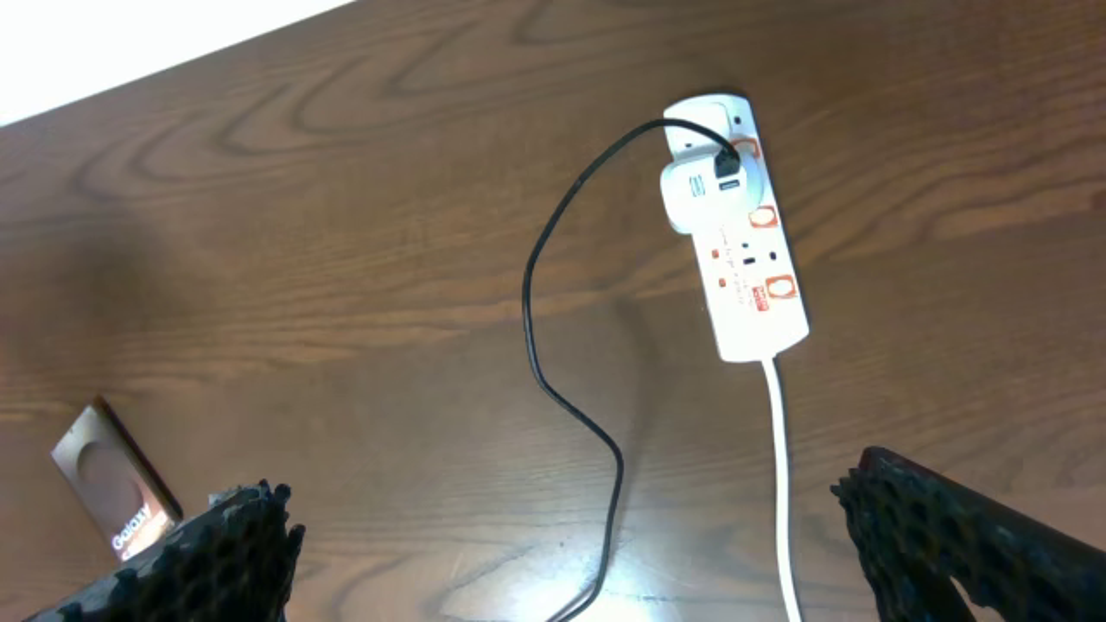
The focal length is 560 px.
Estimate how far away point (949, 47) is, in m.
0.421
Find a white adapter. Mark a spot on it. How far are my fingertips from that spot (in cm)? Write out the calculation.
Where the fingertips would meet: pixel (546, 514), depth ≈ 9.5 cm
White adapter: pixel (719, 197), depth ≈ 39.1 cm
Forward = object depth − fingertip depth = 39.1 − 9.5 = 29.6 cm
Right of the fingertips ≈ 12.0 cm
Down from the fingertips ≈ -11.2 cm
Distance = √(forward² + right² + down²) = √(29.6² + 12.0² + (-11.2)²) = 33.8 cm
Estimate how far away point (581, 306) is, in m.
0.466
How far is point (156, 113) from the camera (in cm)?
60.3
